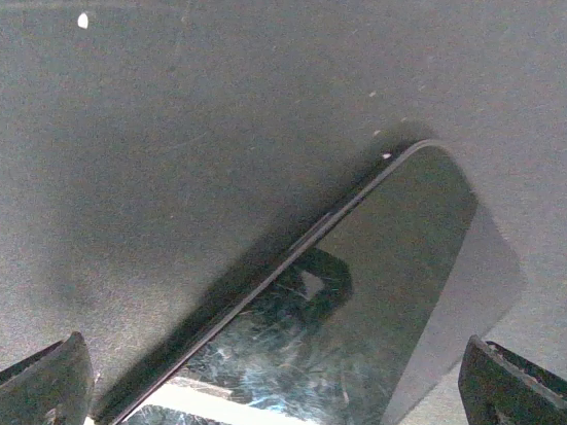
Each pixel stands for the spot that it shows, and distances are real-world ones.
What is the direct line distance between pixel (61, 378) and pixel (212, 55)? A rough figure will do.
Looks like 0.09 m.
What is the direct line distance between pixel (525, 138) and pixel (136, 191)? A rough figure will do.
Looks like 0.13 m.
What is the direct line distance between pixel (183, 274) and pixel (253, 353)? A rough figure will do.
Looks like 0.03 m.
